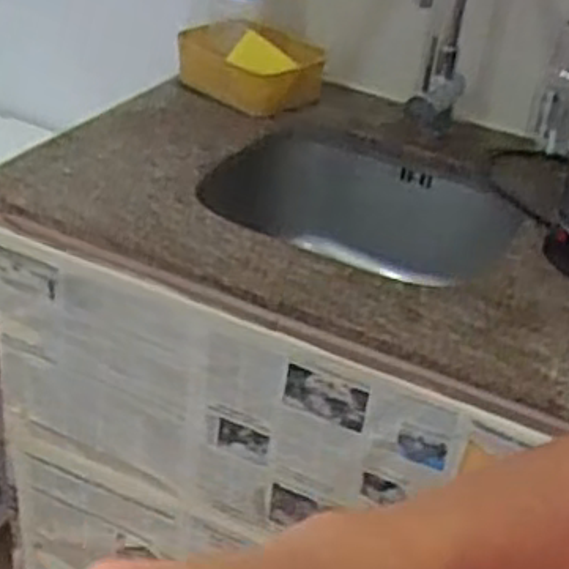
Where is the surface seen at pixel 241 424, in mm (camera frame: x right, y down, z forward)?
(-50, 165, 1153)

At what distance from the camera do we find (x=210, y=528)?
1271 millimetres

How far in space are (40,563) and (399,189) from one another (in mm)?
776

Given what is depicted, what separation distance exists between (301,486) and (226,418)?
0.395 feet

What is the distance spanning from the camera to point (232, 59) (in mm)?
1461

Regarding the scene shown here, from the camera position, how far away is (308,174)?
4.827 ft

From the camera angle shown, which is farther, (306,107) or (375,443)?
(306,107)

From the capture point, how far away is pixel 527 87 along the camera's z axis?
1590mm

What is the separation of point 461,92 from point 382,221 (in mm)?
245

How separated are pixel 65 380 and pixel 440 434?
51.5cm

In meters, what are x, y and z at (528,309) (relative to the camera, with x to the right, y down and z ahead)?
(0.272, 0.028, 1.086)

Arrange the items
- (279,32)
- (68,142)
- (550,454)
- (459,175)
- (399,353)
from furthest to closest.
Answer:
(279,32), (459,175), (68,142), (399,353), (550,454)

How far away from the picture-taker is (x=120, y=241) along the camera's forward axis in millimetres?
1114

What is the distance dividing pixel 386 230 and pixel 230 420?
1.593ft

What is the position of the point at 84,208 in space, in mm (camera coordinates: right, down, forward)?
(-235, -89, 1164)

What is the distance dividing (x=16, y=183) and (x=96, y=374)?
25.6 cm

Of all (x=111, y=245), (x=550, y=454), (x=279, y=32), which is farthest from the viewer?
(x=279, y=32)

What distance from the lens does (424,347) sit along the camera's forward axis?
986 mm

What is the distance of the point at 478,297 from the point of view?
3.534 feet

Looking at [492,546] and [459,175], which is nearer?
[492,546]

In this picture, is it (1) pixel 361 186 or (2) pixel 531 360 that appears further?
(1) pixel 361 186

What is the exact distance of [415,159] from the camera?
1.464 m

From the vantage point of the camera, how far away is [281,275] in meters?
1.059
